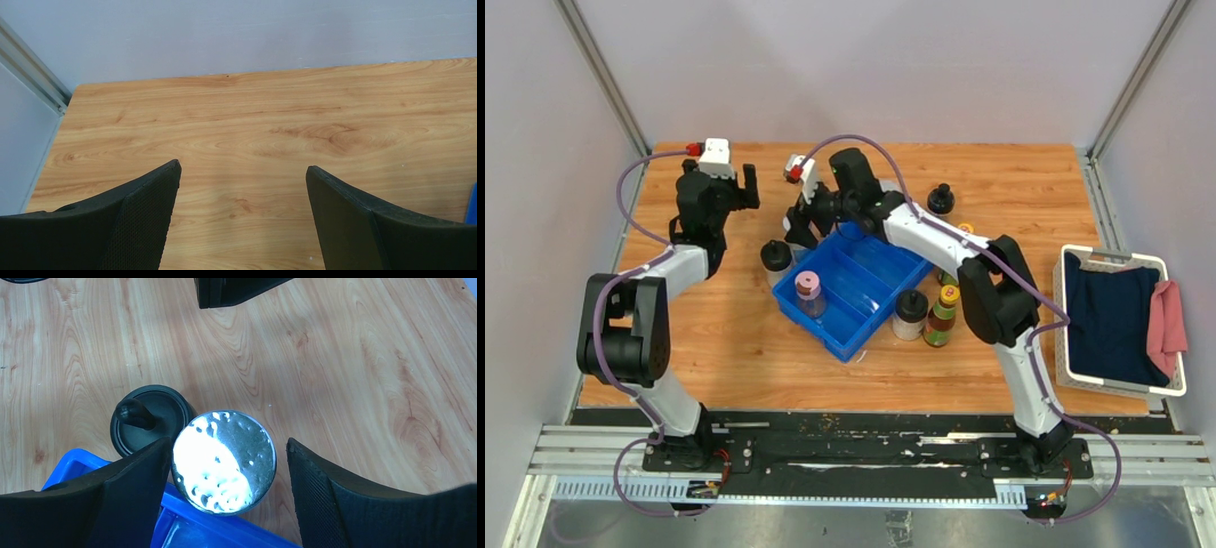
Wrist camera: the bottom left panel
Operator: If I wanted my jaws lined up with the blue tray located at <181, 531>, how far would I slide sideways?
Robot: 52 mm to the left, approximately.
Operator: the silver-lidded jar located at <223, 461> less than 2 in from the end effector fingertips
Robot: yes
